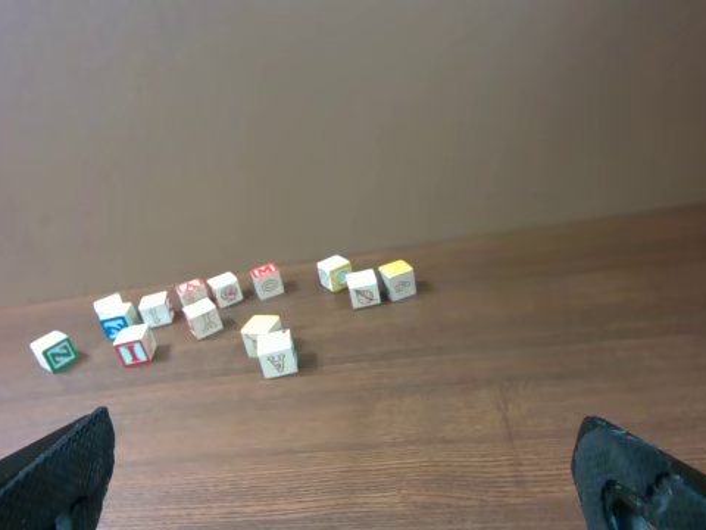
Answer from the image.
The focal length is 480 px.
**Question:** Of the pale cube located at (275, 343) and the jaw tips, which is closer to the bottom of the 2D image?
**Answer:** The jaw tips.

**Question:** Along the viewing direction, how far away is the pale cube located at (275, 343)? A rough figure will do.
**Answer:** 428 millimetres.

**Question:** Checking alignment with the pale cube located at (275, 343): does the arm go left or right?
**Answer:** Left.

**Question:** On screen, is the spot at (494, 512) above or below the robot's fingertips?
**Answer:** Below.

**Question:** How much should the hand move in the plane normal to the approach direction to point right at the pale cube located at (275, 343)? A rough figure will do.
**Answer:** 63 millimetres left; 171 millimetres down.

